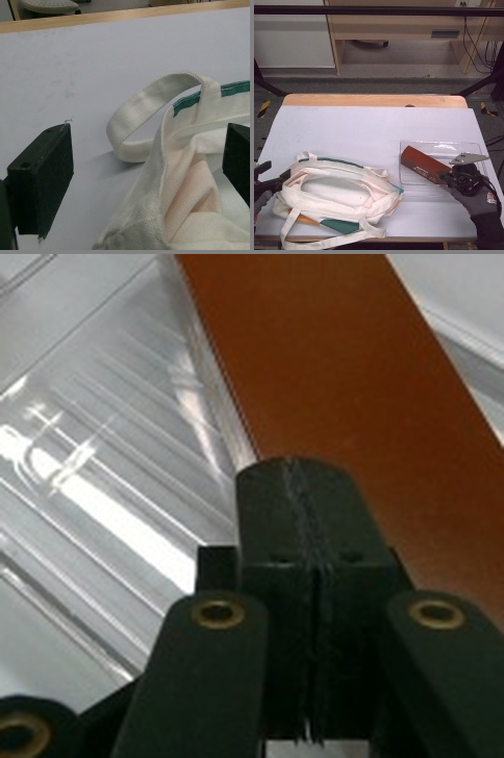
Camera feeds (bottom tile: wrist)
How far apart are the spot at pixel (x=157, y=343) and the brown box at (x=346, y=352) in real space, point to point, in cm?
10.4 cm.
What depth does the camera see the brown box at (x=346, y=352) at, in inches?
4.9 in.
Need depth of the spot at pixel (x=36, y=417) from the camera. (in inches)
7.9 in.
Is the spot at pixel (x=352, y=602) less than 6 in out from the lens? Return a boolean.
True
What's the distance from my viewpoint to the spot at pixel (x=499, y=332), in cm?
21.2 cm.
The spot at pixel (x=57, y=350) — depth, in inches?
8.3 in.
